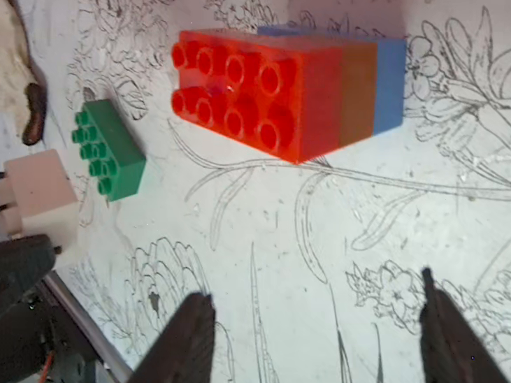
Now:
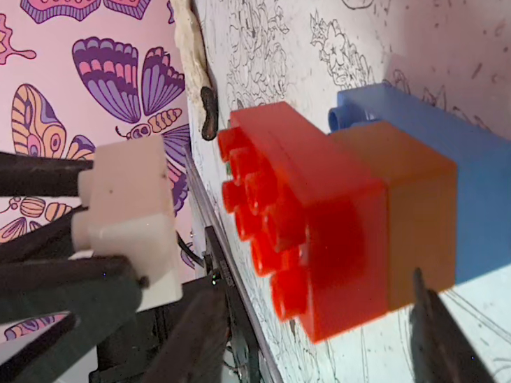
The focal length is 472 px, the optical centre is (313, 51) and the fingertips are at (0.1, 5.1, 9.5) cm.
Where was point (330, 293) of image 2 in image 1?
[307, 125]
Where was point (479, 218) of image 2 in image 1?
[387, 87]
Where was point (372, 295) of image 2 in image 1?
[331, 130]
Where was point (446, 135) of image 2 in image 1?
[358, 38]
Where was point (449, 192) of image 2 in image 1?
[372, 65]
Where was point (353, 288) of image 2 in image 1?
[321, 123]
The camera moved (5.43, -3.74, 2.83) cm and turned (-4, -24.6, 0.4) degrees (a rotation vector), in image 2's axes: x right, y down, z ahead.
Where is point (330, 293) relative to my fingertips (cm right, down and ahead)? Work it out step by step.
Same point in image 1: (307, 125)
Lens distortion: small
With the camera's turn undone = (307, 125) rotated by (4, 24.6, -0.4) degrees = (521, 96)
Shift in y = 96 - 293 = -197 px
Pixels from centre = 96 - 51 = 45 px
Depth = (focal length * move down - pixels from centre * move ahead) / shift = (472 * (-3.74) - 45 * 2.83) / (-197) = (-1765.28 - 127.35) / (-197) = -1892.63 / (-197) = 9.6 cm
Right of the camera ~ 0.3 cm
Down from the camera ~ 4.6 cm
From the fingertips = (right, down, depth) - fingertips = (0.3, 4.6, 9.6) - (0.1, 5.1, 9.5) = (0.2, -0.5, 0.1) cm
Between the fingers? yes
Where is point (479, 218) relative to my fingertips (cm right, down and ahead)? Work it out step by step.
Same point in image 1: (387, 87)
Lens distortion: small
With the camera's turn undone = (387, 87) rotated by (4, 24.6, -0.4) degrees = (625, 56)
Shift in y = 56 - 218 = -162 px
Pixels from centre = 56 - 51 = 5 px
Depth = (focal length * move down - pixels from centre * move ahead) / shift = (472 * (-3.74) - 5 * 2.83) / (-162) = (-1765.28 - 14.15) / (-162) = -1779.43 / (-162) = 11.0 cm
Right of the camera ~ 3.9 cm
Down from the camera ~ 3.6 cm
From the fingertips = (right, down, depth) - fingertips = (3.9, 3.6, 11.0) - (0.1, 5.1, 9.5) = (3.8, -1.5, 1.5) cm
Between the fingers? no
